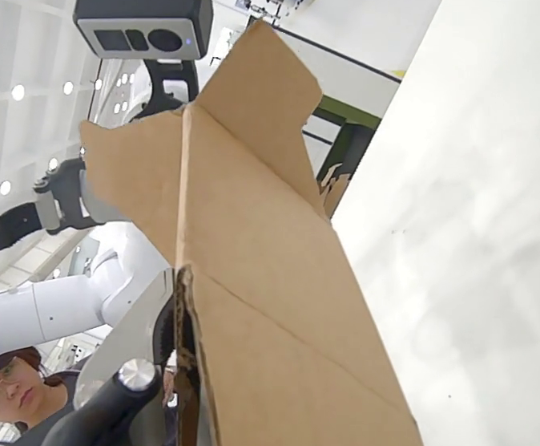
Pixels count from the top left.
Depth to the point at [380, 275], please. 47.8 cm
Tell me how far into the scene the point at [122, 395] sits, measured from the camera. 7.2 cm
Give me the range from the camera to the point at [421, 96]. 54.4 cm
